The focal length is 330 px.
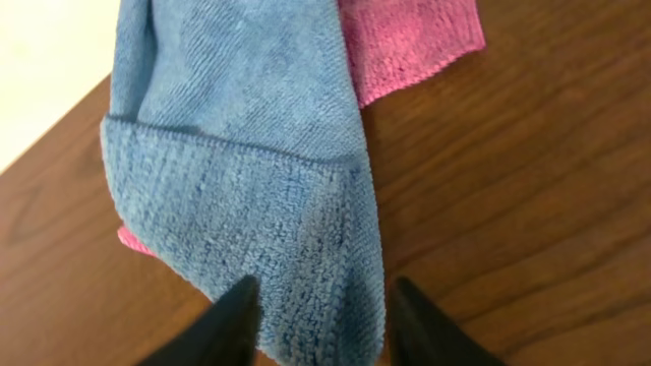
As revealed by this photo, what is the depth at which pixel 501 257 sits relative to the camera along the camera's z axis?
0.106 metres

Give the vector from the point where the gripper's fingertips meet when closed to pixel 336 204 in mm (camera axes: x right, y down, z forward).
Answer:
(5, -27, 21)

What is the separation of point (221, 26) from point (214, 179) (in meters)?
0.071

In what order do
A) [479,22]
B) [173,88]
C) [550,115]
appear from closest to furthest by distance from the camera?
[550,115], [479,22], [173,88]

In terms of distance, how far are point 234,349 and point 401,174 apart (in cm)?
8.5

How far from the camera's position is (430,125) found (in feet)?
0.432

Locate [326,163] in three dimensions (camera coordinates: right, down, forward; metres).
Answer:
(0.001, -0.007, 0.128)

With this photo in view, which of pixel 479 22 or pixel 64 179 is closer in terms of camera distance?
pixel 479 22

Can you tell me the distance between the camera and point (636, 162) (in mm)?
98

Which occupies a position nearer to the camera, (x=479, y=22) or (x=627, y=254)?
(x=627, y=254)

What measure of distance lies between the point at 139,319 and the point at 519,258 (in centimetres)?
18.0

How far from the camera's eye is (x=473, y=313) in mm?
105

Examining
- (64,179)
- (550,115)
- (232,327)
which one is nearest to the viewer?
(232,327)

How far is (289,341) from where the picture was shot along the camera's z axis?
10.5 centimetres

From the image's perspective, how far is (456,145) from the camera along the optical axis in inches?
4.90

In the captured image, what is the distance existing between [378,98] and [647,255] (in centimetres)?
10.3

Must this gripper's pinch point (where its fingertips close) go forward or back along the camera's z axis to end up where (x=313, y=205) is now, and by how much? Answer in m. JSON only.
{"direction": "forward", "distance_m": 0.026}

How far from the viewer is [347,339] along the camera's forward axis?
10.5cm

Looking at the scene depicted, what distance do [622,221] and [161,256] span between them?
0.533 feet

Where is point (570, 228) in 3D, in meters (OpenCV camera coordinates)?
(0.076, 0.014, 0.100)

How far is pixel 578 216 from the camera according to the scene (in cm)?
10.0

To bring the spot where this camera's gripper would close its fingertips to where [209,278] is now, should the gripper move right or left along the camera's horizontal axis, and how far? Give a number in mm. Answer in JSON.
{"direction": "left", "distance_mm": 43}

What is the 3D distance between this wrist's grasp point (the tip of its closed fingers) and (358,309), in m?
0.018

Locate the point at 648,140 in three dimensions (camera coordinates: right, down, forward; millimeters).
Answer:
(97, -12, 98)

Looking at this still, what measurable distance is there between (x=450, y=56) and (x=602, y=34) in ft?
0.162

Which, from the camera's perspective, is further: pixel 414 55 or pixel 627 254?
pixel 414 55

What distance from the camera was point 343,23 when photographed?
0.512ft
